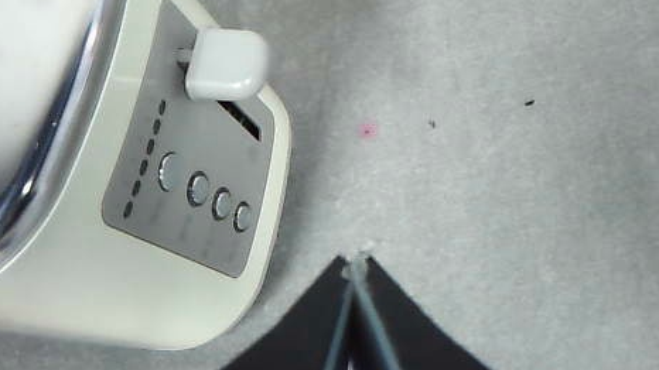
Would the button make it through a 0.06 m-wide passage? True or false? -> True
Could you tell me how far apart the button near (226, 64) and the table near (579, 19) really are, in meters? Tell me briefly. -> Somewhere around 0.211 m.
Tell me the distance from the viewpoint to the table. Answer in meters. Tell me briefly. -> Roughly 0.354 m from the viewpoint.
